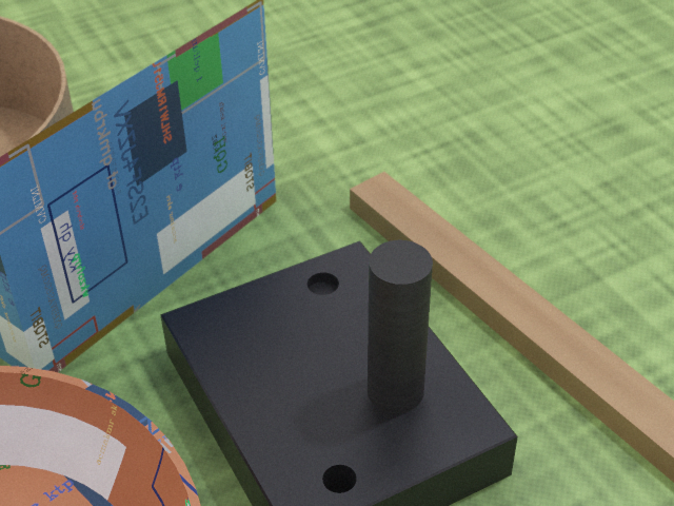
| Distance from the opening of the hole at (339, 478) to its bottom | 1.0cm |
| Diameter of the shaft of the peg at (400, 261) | 1.5cm |
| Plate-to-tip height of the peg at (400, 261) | 4.6cm |
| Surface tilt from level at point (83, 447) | 60° |
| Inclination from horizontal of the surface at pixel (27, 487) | 0° |
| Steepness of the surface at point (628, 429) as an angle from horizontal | 90° |
